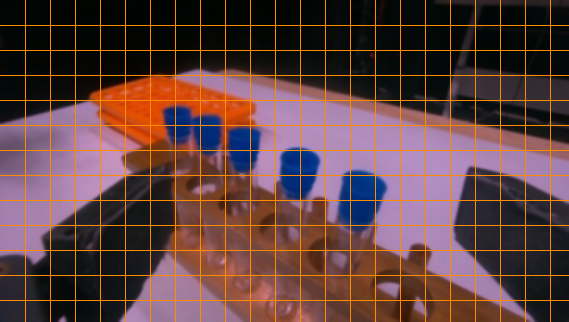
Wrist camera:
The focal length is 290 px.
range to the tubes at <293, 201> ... 0.13 meters
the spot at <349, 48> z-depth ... 1.97 meters
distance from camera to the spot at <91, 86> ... 1.06 meters
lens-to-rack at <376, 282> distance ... 0.12 meters
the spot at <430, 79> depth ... 2.06 meters
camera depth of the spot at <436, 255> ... 0.23 meters
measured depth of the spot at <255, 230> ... 0.14 meters
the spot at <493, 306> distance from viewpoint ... 0.11 meters
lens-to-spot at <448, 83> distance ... 2.00 meters
